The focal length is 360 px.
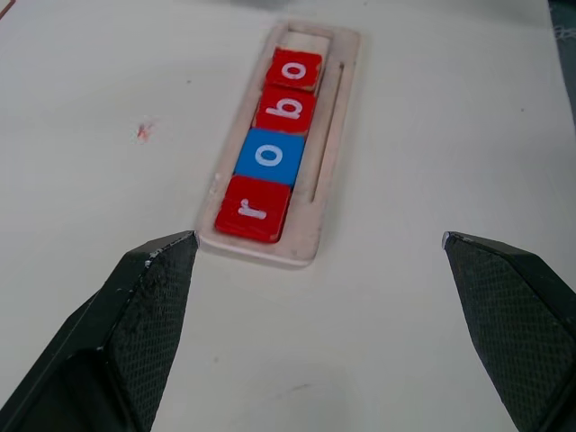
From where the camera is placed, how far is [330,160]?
0.190 m

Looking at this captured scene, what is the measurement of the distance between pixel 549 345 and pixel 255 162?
0.474 ft

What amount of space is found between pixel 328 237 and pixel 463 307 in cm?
8.7

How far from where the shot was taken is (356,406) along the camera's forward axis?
5.58 inches

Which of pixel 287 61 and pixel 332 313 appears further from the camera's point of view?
pixel 287 61

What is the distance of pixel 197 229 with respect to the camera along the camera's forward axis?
0.170m

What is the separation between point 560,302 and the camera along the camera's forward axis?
64 millimetres

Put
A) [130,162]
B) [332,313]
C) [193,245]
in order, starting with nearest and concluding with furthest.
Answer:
[193,245]
[332,313]
[130,162]

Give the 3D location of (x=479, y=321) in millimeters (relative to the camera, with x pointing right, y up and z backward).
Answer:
(46, -25, -85)

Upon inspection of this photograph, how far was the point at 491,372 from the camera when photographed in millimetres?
80

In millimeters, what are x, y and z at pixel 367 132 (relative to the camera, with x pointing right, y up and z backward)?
(45, 49, -204)

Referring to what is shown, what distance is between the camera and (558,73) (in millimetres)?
233

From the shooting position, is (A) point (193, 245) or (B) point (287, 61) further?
(B) point (287, 61)

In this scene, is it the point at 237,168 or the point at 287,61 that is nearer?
the point at 237,168

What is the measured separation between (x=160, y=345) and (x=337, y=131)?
155 millimetres

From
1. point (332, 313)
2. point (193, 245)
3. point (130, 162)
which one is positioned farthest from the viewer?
point (130, 162)

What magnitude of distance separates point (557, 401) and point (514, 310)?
17 mm

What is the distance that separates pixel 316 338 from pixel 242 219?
0.063 meters

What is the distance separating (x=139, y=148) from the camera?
18.9 cm

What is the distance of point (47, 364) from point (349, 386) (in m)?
0.119

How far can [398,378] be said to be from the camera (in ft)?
0.478

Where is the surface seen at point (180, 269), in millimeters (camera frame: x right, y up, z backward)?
(-27, -13, -88)

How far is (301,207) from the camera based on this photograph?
176 mm
